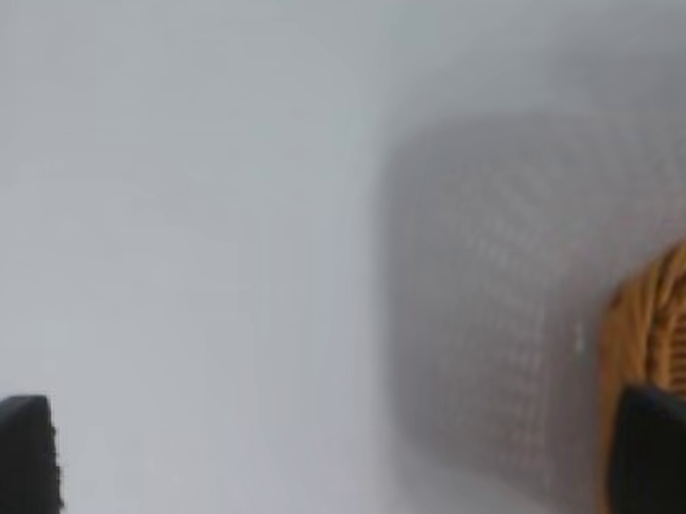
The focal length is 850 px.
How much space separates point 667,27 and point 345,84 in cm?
13.1

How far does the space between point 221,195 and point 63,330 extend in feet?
0.256

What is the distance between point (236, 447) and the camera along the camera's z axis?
13.18 inches

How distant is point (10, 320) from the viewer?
0.318 metres

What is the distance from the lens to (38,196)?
1.031ft

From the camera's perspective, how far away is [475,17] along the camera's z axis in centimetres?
33.0

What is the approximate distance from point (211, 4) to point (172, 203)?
2.94 inches

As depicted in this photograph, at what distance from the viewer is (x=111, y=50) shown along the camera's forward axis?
31.2 centimetres

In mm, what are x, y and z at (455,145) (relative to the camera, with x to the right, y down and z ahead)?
(44, -44, 334)

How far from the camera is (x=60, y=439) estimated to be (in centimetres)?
32.5

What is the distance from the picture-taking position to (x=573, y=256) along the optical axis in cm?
34.6

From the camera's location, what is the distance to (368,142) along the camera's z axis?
32.9cm

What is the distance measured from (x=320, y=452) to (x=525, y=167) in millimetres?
140

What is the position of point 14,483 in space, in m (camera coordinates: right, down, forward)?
(-0.041, 0.028, 0.107)

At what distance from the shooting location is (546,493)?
0.355 meters

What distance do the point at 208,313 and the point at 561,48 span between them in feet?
0.564

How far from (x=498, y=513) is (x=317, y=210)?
0.147 metres

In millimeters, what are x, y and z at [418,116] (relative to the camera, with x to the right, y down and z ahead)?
(29, -55, 331)
